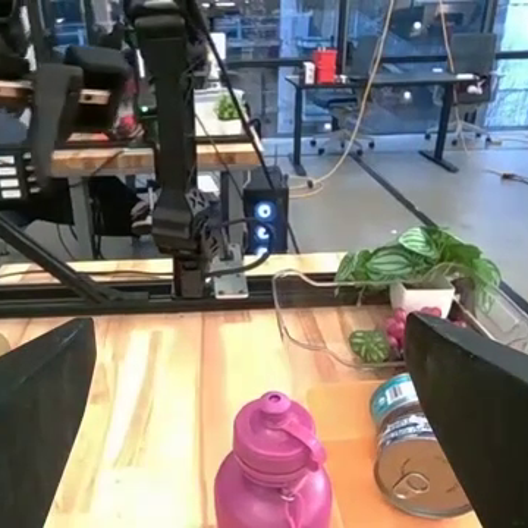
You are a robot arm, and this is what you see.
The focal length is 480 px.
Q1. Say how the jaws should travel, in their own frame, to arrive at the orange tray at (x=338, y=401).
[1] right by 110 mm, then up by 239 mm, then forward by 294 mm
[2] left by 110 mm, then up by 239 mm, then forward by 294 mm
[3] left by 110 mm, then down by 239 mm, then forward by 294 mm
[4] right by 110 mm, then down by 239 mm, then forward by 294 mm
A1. 4

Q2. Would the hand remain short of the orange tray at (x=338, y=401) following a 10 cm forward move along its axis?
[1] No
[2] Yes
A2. 2

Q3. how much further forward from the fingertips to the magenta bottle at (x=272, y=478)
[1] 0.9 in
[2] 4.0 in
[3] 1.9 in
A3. 2

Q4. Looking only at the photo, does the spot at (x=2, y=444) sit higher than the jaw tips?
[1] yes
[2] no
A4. 2

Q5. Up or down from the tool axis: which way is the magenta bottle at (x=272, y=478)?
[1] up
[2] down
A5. 2

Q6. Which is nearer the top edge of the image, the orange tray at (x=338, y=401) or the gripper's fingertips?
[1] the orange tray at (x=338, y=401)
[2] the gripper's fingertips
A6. 2

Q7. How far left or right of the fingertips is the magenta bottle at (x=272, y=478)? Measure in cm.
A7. right by 2.0 cm

